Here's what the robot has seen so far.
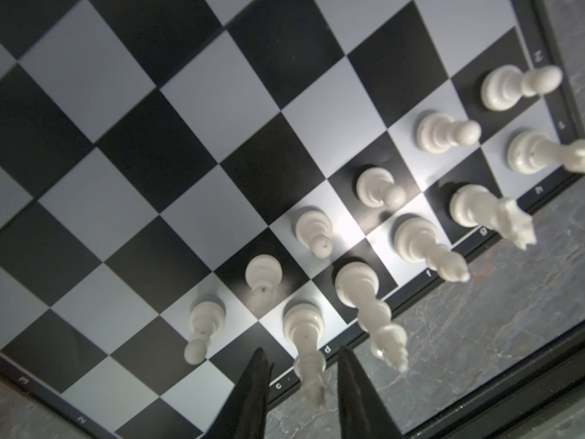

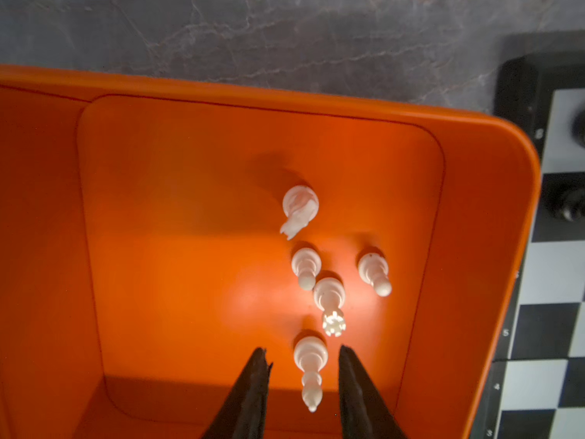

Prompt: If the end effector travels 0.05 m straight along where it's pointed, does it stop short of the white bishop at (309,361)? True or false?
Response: False

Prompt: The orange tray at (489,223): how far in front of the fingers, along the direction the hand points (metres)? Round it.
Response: 0.02 m

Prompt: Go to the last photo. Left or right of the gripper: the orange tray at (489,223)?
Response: Right

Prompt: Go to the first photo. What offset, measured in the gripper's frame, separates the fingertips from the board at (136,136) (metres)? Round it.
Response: Left: 0.06 m, up: 0.07 m and forward: 0.04 m

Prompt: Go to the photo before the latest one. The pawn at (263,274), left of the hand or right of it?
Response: Left

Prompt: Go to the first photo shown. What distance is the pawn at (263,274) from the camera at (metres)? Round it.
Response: 0.11 m

